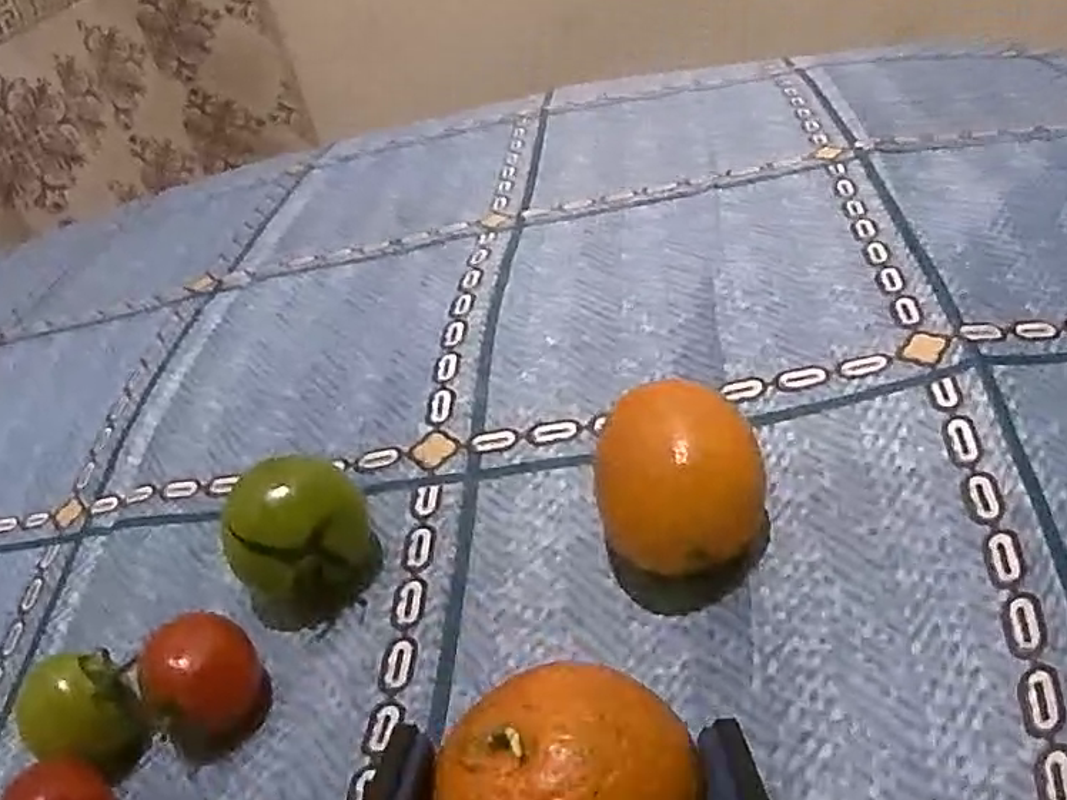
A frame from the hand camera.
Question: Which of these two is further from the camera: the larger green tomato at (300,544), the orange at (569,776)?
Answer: The larger green tomato.

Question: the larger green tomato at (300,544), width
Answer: 33 millimeters.

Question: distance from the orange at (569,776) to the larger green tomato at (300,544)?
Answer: 99 millimeters.

